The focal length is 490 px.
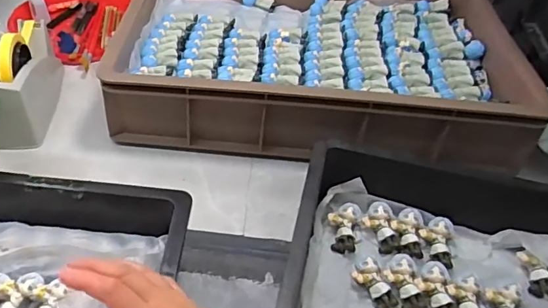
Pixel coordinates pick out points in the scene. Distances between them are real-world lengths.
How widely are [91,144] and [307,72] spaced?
331mm

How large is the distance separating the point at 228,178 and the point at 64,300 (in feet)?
1.00

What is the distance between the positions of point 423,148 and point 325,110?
0.14m

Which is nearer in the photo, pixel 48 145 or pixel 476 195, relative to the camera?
pixel 476 195

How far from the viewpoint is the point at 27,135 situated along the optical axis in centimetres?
63.8

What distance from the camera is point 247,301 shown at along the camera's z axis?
524mm

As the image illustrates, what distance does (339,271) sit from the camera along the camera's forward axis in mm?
559

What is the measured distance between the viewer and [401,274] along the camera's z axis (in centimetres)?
53.6

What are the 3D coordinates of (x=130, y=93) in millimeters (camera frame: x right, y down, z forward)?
(-190, -80, 625)

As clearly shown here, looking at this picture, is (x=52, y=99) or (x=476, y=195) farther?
(x=52, y=99)

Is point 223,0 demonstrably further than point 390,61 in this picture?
Yes

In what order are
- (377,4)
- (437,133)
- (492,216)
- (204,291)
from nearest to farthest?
(204,291)
(492,216)
(437,133)
(377,4)

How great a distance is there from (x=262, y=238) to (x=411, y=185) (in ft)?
0.60

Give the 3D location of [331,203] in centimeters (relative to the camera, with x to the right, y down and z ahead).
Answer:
(6.9, 6.2, 62.3)

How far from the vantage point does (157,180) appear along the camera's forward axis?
0.64 m

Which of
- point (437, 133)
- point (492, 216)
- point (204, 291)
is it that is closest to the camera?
point (204, 291)

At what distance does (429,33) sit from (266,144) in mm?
334

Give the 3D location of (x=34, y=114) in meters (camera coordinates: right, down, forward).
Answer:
(-0.333, -0.054, 0.642)

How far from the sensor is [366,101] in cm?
63.4

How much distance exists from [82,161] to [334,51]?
41.2 centimetres

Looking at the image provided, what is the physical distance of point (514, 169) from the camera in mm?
650

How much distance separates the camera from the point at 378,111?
636mm

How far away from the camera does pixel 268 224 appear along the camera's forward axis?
0.61 meters
